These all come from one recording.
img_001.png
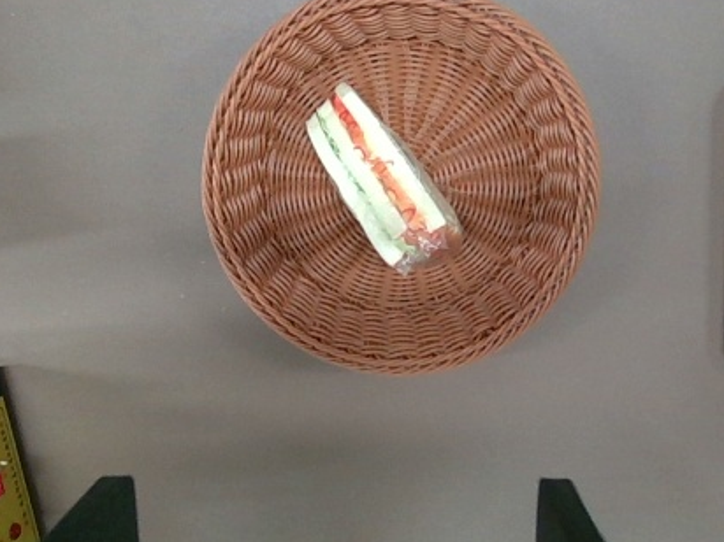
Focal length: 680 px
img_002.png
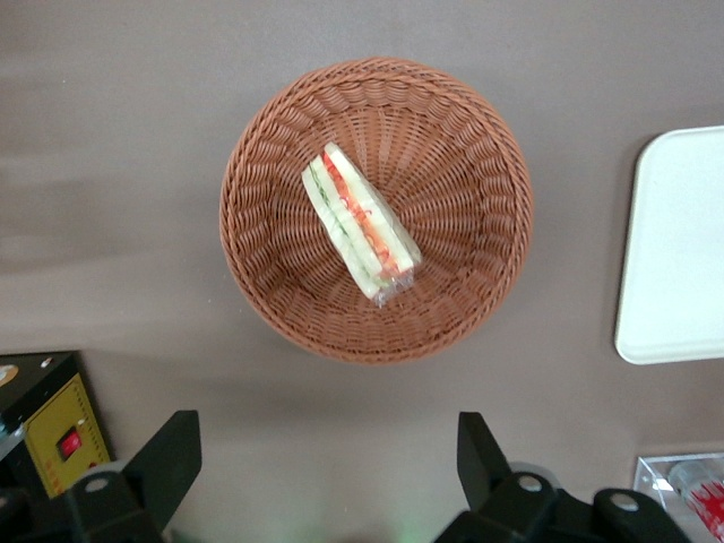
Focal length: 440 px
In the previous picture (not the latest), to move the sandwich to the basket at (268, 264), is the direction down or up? down
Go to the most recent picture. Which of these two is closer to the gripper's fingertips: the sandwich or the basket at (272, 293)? sandwich
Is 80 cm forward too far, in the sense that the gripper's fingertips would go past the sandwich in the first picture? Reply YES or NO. YES.
